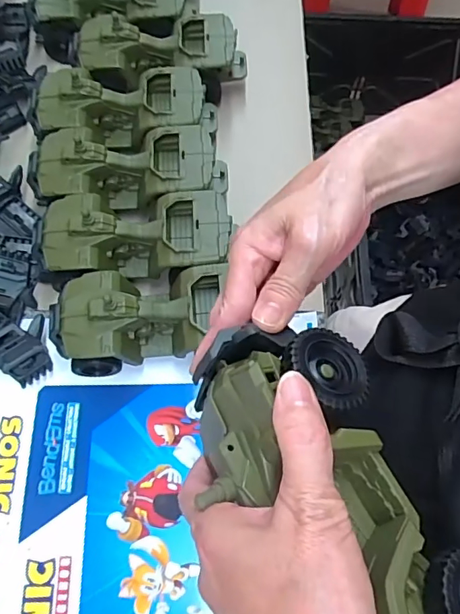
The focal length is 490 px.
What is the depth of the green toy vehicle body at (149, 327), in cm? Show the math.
Opposite edges: (51, 327), (209, 317)
Physical size ≈ 14.5 cm
Size in pixels = √((209 - 51)² + (327 - 317)²) = 158 px
Depth = focal length · physical size / size in pixels = 490 · 14.5 / 158 = 45.0 cm
